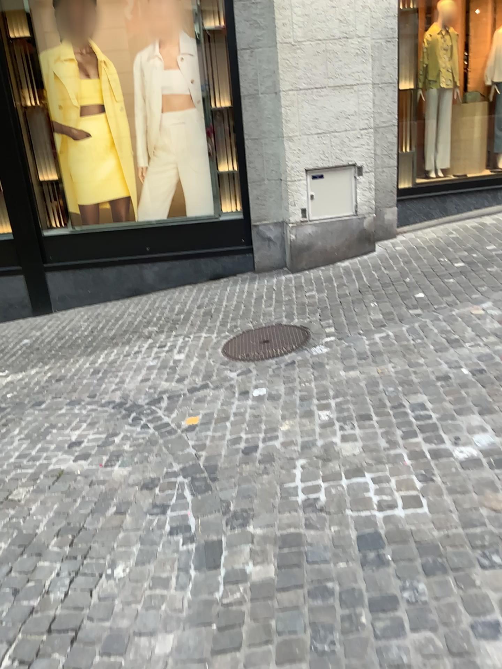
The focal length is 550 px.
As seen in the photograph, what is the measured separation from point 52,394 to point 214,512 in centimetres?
236

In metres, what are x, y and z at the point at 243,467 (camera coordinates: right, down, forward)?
(-0.03, 0.72, 2.84)

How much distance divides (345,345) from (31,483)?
2.34m

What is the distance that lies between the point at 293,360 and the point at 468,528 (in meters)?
2.17

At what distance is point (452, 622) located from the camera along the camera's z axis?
5.63ft

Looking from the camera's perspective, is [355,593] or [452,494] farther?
[452,494]

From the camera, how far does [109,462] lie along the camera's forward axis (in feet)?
10.2

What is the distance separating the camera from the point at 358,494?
242 cm

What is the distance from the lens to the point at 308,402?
3408mm

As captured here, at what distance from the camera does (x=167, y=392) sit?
4047mm

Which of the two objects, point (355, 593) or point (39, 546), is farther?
point (39, 546)

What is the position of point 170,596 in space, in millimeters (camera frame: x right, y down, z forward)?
(-295, 993, 2049)

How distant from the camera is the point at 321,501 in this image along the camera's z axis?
242 cm

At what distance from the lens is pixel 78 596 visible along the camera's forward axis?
2098 millimetres

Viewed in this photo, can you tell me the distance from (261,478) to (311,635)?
3.20 feet

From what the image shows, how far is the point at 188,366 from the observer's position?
4.48m

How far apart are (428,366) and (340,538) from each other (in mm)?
1663

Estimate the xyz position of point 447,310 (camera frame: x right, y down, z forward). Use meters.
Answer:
(1.56, -0.13, 4.39)

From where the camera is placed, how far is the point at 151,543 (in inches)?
93.0

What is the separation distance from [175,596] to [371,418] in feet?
4.78
